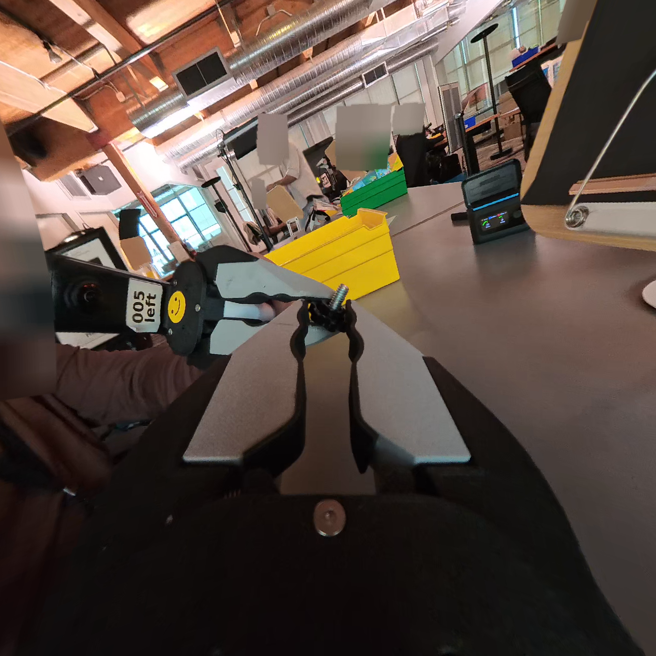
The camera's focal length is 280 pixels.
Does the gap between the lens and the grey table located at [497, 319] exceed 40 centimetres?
no
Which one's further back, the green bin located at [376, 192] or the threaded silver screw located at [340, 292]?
Probably the green bin.
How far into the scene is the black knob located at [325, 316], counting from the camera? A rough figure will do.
About 15 centimetres.
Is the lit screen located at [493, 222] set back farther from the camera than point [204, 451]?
yes
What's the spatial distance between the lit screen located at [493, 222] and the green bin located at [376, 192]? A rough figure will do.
Looks like 87 centimetres.
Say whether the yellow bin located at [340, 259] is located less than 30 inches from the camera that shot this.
yes
